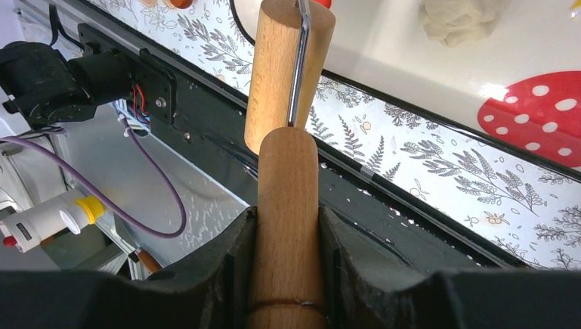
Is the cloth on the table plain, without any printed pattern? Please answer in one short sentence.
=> No, the cloth has a printed pattern of leaves and plants.
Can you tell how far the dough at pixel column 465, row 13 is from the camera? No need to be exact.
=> 0.19 meters.
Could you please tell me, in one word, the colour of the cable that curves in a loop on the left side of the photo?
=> Purple
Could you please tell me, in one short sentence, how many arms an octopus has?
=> An octopus has eight arms.
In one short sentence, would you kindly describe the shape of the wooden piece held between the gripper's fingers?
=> It is a long, rounded cylinder.
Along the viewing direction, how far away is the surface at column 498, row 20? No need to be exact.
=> 0.20 meters.
